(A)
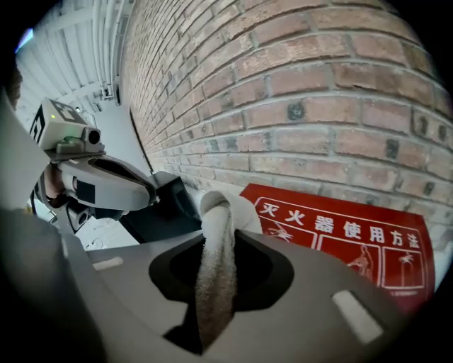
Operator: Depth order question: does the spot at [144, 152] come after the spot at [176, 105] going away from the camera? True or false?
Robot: true
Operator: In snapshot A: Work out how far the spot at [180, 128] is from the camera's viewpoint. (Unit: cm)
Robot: 45.6 cm
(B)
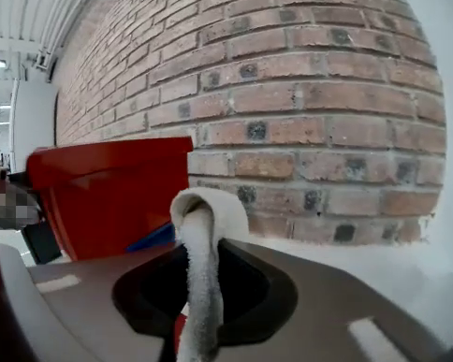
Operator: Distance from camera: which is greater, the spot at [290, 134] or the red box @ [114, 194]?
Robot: the spot at [290, 134]
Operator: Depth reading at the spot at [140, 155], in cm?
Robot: 12.4 cm
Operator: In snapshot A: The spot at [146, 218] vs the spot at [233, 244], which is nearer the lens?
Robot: the spot at [233, 244]
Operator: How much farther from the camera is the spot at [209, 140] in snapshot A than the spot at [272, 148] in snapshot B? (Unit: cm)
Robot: 12.2 cm
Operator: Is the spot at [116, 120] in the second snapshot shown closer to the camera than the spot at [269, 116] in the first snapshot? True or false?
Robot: false
